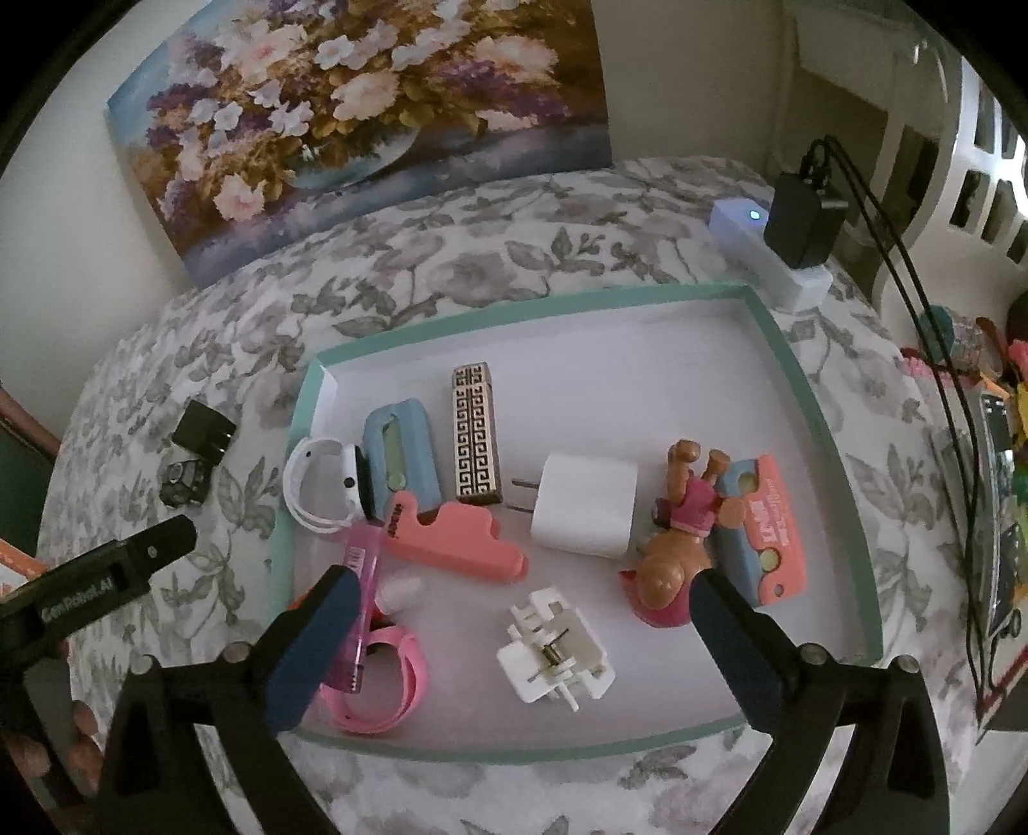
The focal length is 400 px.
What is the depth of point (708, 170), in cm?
32.9
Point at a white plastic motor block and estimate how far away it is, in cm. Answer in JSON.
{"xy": [556, 652], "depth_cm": 12.6}
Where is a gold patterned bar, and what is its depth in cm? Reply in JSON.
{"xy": [476, 440], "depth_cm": 19.6}
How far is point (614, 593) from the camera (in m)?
0.169
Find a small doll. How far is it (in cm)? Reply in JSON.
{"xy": [675, 559], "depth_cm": 13.7}
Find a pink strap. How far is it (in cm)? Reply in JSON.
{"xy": [386, 681], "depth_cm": 16.4}
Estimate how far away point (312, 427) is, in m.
0.222
